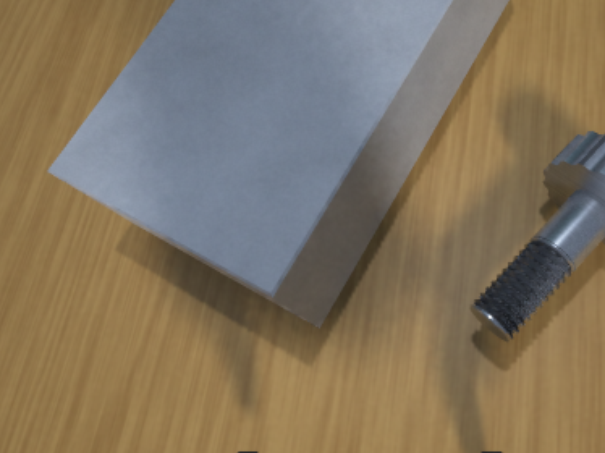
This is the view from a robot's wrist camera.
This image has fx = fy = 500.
- Depth of the box at pixel [301, 75] from the viewer?
- 16.3cm
- What is the depth value of the bolt at pixel [592, 209]?
- 13.5cm
- Estimate how far from the lens the spot at [138, 277] is.
- 21.0cm
- Distance, the box at pixel [301, 75] to the bolt at pixel [592, 209]?
- 9.7cm
